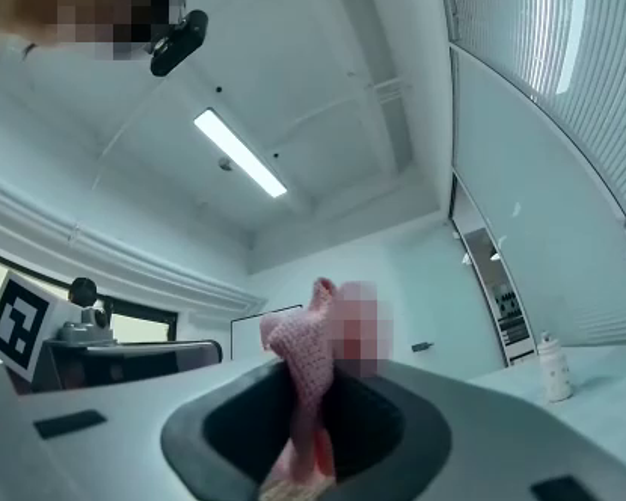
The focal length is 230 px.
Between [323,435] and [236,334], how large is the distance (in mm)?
3271

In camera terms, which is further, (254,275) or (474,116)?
(254,275)

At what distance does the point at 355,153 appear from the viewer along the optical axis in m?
2.961

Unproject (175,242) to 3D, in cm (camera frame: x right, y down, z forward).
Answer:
(-177.2, -9.1, 268.2)

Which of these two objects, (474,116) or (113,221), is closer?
(474,116)

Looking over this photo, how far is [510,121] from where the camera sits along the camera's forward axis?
77.9 centimetres

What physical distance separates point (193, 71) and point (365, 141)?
2.211m

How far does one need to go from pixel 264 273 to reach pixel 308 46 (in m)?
3.144

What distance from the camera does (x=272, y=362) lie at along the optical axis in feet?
0.286

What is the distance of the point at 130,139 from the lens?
2083 mm

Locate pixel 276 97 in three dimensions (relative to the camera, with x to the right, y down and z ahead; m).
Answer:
(-0.398, -1.673, 2.172)

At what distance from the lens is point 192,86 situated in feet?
5.737

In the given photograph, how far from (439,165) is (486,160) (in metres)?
1.006

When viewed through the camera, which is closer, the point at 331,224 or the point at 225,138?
the point at 225,138

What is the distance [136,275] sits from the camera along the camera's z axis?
2.092 m

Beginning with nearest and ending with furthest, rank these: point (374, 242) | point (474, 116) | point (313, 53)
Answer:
point (474, 116) < point (313, 53) < point (374, 242)

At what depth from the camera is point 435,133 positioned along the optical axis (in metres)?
1.858

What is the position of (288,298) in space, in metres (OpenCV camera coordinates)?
(-0.352, 0.699, 3.300)

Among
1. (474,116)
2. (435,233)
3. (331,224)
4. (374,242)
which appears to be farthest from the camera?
(331,224)

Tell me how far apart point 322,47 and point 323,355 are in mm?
2656

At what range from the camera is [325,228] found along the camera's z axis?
3435 millimetres

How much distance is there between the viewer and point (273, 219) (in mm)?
3802

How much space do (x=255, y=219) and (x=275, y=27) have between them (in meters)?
2.731
